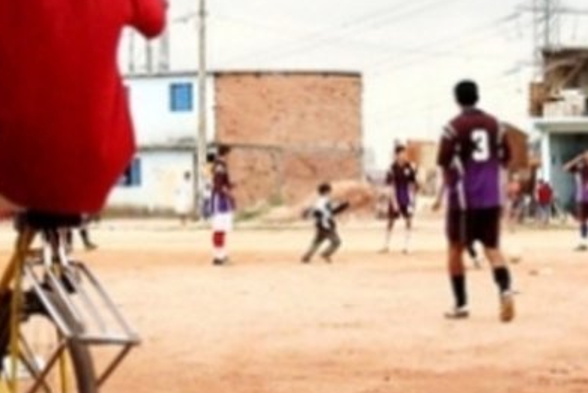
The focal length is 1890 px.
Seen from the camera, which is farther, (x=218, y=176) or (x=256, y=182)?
(x=256, y=182)

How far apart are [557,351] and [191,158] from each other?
212 feet

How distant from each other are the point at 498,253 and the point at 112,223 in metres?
54.6

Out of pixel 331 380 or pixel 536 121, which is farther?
pixel 536 121

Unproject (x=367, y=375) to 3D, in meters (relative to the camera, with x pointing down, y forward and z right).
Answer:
(1.09, 11.53, 0.45)

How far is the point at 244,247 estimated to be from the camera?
3763 centimetres

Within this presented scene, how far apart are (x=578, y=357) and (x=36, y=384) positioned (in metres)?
6.63

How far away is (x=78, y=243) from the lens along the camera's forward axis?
37.4m

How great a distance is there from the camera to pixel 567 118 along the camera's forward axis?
233 feet

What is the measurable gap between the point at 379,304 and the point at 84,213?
1199cm

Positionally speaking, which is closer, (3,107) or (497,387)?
(3,107)

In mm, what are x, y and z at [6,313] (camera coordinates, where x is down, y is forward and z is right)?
(392, 6394, -960)

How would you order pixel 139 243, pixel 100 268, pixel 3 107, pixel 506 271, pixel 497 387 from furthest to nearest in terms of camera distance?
pixel 139 243 > pixel 100 268 > pixel 506 271 > pixel 497 387 > pixel 3 107

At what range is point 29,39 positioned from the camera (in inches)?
229

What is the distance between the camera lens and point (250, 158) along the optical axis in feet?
258

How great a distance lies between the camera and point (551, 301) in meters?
17.7

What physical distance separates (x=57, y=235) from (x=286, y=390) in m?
4.77

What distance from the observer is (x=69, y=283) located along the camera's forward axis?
617 cm

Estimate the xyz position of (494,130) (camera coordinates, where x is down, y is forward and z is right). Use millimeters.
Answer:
(-573, 16337, 1731)

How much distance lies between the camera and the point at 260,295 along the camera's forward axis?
19486 mm

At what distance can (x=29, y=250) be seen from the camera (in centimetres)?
624

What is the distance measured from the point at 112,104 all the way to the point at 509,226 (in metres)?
52.5

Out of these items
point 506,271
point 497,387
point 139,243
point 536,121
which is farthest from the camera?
point 536,121
